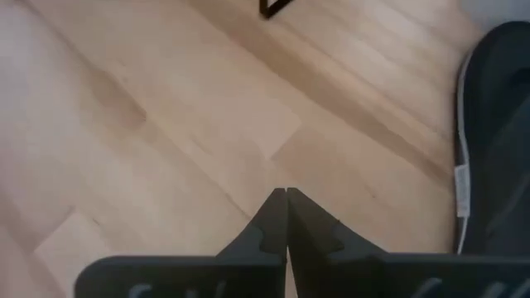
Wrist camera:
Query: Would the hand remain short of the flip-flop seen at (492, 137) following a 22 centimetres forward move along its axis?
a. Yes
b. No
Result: b.
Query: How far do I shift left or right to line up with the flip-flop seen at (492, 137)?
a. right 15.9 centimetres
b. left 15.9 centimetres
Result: a.
